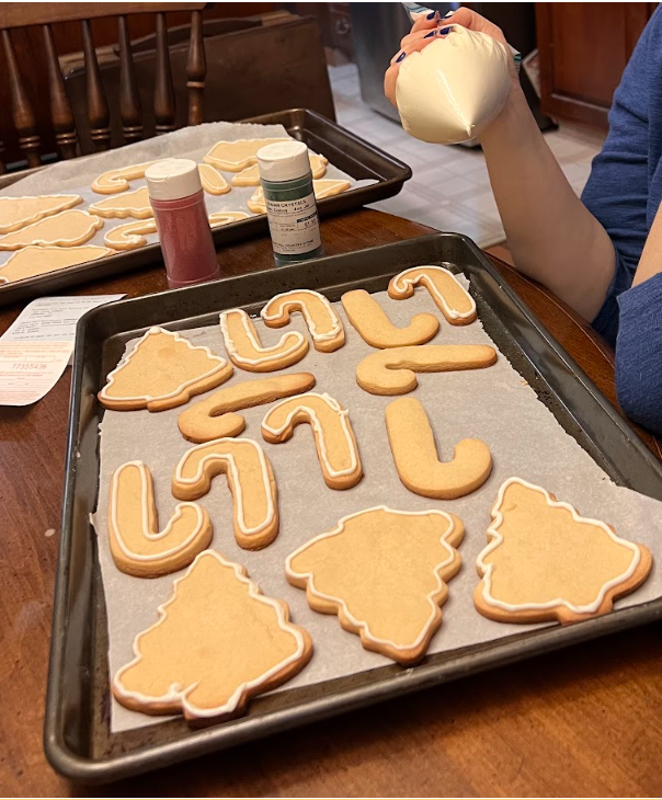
true length of the red sanding sugar jar at (182, 221): 89 millimeters
the candy cane shaped cookie at (236, 400) to the red sanding sugar jar at (182, 221) straight line: 167 millimeters
